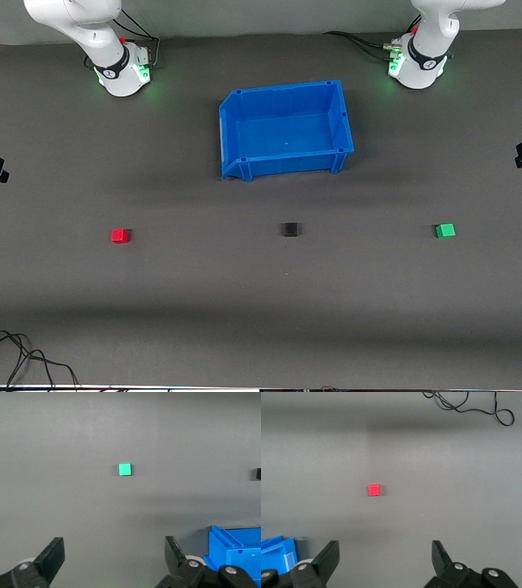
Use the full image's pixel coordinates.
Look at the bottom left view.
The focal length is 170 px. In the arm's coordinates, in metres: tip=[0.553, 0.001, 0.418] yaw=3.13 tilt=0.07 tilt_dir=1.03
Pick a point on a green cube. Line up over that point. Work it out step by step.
Green cube: at (124, 469)
Where the gripper would land: (127, 483)
Error right in the picture ≈ -0.007 m
Error up in the picture ≈ 0.048 m
Picture right, in the arm's axes = (cos(yaw), sin(yaw)) = (cos(3.13), sin(3.13)) = (-1.000, 0.012)
Picture up, in the arm's axes = (-sin(yaw), cos(yaw)) = (-0.012, -1.000)
Move = error right × picture right + error up × picture up = -0.007 × (-1.000, 0.012) + 0.048 × (-0.012, -1.000) = (0.006, -0.048) m
Goal = tip + move = (0.553, 0.001) + (0.006, -0.048) = (0.559, -0.047) m
Length of the move = √(0.006² + (-0.048)²) = 0.048 m
Lined up to begin with (within 0.02 m)? 0.048 ≥ 0.02, so no
